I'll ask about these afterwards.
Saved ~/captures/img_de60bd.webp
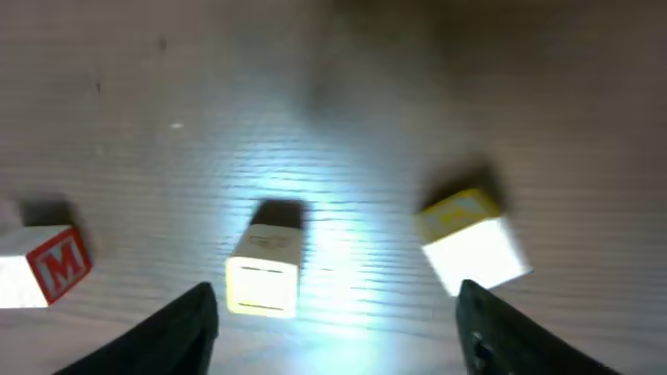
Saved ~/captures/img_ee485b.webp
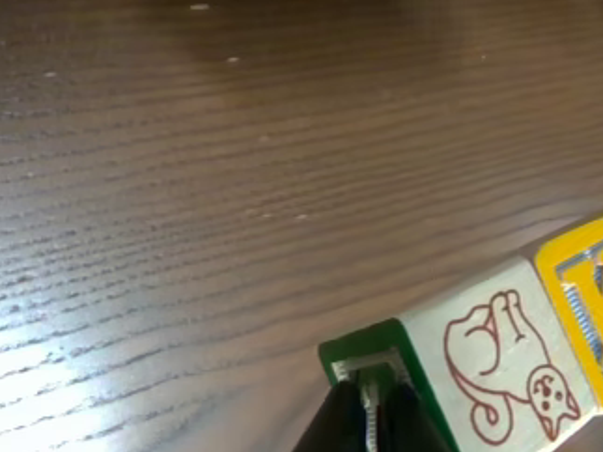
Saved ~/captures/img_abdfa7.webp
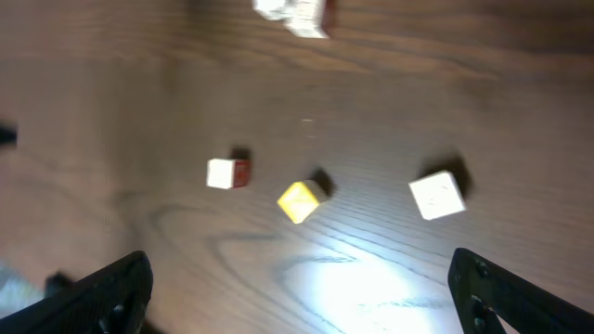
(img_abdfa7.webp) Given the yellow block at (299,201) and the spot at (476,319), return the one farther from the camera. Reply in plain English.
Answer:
The more distant is the yellow block at (299,201).
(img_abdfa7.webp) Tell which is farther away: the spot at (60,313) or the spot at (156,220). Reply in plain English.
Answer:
The spot at (156,220) is further away.
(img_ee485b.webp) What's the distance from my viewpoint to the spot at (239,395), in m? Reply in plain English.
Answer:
It's 0.216 m away.
